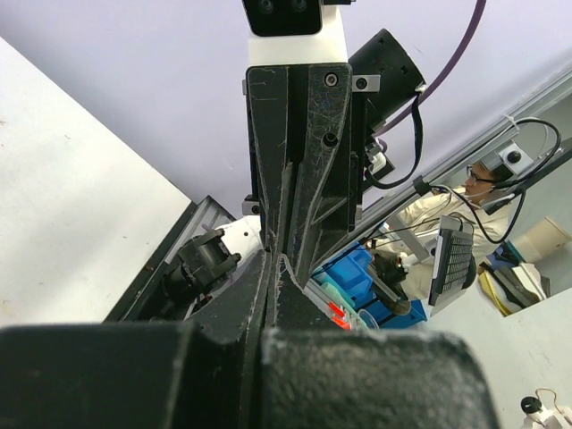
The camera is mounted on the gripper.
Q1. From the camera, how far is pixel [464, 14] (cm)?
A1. Maybe 61.4cm.

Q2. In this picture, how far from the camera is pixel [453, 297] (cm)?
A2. I'd say 77.6cm.

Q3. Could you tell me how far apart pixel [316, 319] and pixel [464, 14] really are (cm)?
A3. Close to 72.9cm.

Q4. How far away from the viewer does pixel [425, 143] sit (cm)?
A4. Roughly 72.4cm.

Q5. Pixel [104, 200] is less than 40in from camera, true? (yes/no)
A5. yes

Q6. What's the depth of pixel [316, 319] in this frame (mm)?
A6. I'd say 79mm.

